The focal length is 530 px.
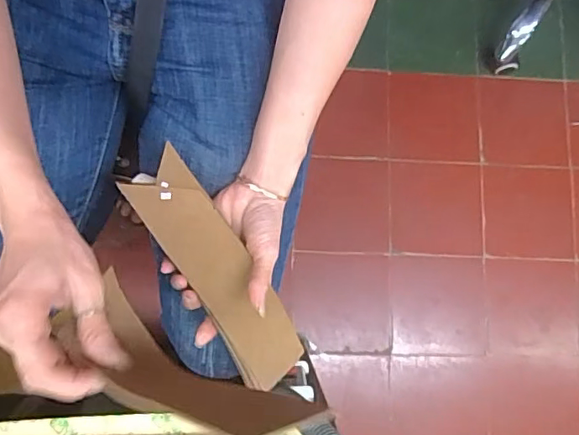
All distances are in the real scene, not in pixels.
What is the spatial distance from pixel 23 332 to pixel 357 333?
2.717ft

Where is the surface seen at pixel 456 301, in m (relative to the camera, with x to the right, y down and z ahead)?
(0.339, 0.170, 1.085)

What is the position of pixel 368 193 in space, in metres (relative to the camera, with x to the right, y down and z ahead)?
(0.166, -0.050, 1.112)

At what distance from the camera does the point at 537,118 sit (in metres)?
1.15

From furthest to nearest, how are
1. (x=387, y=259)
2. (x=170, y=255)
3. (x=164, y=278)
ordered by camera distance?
(x=387, y=259) > (x=164, y=278) > (x=170, y=255)

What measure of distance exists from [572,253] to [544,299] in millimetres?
115

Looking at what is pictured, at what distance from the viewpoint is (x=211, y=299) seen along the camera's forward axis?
0.46 metres

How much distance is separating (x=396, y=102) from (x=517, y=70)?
0.927 ft

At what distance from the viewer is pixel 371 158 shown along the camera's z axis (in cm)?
112.3

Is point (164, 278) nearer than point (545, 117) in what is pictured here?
Yes

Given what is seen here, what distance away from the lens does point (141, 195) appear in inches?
18.30

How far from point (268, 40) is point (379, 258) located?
67.7 centimetres

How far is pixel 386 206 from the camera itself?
1.11 m

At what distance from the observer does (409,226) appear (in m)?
1.10

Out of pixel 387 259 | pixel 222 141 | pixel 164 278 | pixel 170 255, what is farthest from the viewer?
pixel 387 259

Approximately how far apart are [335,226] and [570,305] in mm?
509

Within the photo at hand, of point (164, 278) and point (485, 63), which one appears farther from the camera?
point (485, 63)

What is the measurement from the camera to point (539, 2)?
1.05 metres

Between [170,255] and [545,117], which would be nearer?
[170,255]

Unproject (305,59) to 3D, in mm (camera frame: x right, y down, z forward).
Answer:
(14, -131, 441)

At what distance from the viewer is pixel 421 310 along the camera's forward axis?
1072 millimetres

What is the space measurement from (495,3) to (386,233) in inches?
21.75

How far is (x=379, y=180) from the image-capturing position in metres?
1.12
